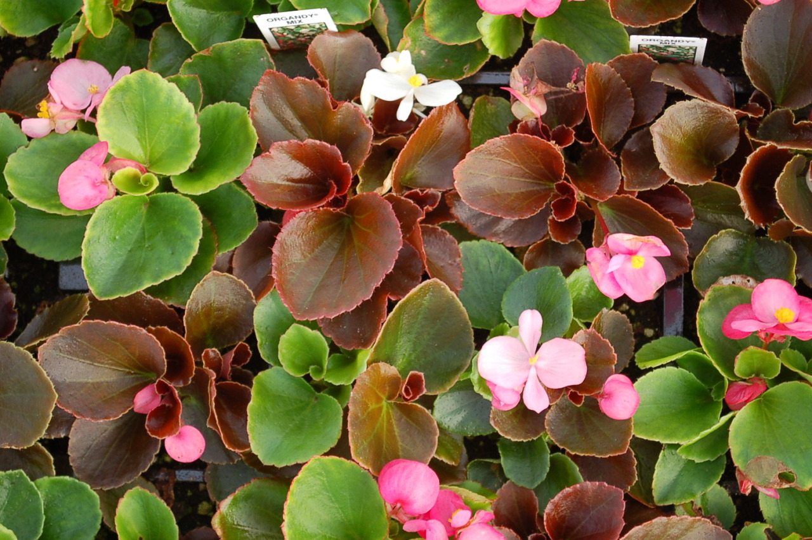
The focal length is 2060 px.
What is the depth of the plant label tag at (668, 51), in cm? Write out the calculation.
Edges: (629, 44), (704, 51)
True size: about 2.6 cm
Size in pixels = sqrt((704 - 629)^2 + (51 - 44)^2) = 75 px
Distance = focal length * true size / size in pixels = 2060 * 2.6 / 75 = 71.4 cm
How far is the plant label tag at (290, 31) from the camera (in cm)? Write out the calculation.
Edges: (261, 32), (335, 24)
True size: about 2.6 cm
Size in pixels = sqrt((335 - 261)^2 + (32 - 24)^2) = 74 px
Distance = focal length * true size / size in pixels = 2060 * 2.6 / 74 = 72.4 cm
